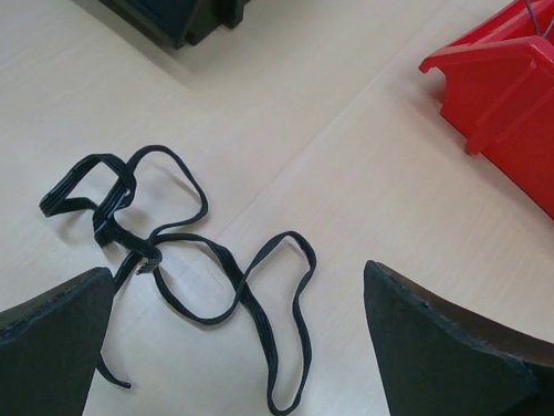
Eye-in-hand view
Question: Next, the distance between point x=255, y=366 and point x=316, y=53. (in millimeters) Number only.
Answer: 201

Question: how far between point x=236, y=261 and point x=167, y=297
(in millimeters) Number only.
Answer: 39

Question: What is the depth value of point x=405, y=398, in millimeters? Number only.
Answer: 110

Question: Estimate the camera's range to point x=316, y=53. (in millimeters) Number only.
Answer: 293

